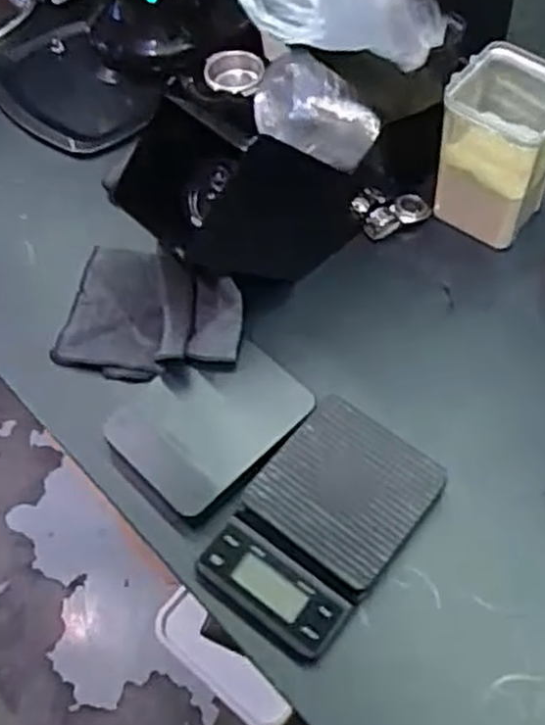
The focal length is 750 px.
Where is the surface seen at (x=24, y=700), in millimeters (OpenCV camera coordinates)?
(-452, 627, 1466)

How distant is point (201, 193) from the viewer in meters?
0.683

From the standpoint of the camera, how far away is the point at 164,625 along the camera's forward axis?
1.307 m

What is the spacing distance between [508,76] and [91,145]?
0.476m

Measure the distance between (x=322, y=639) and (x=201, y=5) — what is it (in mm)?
699

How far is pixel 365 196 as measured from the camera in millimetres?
826

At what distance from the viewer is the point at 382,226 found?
799 millimetres

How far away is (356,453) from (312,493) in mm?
53

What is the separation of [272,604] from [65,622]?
105.4 centimetres

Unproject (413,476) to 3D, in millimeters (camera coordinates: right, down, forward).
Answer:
(122, 97, 633)

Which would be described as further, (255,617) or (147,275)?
(147,275)

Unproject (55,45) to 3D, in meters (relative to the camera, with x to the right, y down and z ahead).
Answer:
(-0.272, -0.406, 0.996)

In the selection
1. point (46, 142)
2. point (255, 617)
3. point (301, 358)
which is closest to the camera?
point (255, 617)

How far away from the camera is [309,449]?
0.662 metres

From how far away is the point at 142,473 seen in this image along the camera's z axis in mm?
675

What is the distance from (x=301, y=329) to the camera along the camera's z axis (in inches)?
31.12

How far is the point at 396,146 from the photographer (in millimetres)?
796

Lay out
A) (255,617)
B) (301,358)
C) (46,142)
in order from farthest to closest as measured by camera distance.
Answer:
1. (46,142)
2. (301,358)
3. (255,617)

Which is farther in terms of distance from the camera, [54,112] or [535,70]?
[54,112]

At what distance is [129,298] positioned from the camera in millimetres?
761

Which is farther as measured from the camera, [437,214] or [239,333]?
[437,214]

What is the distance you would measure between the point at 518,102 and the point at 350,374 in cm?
32.1

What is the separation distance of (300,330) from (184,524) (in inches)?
9.40
